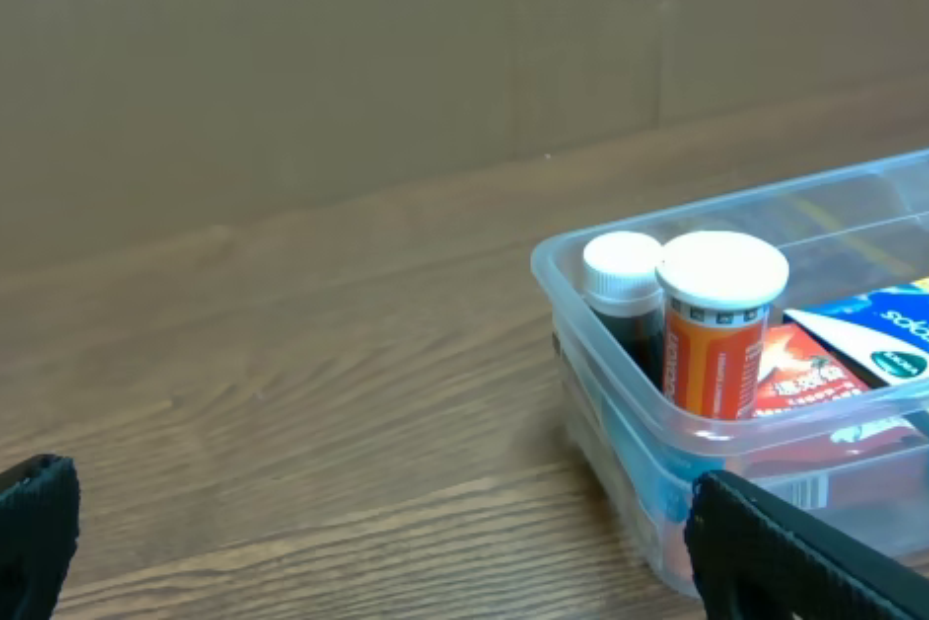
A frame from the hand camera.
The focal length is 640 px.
quick check: the white cap near x=622, y=253 left or right of the tool tip -> Right.
The white cap near x=622, y=253 is how far from the camera (millimetres)? -> 240 millimetres.
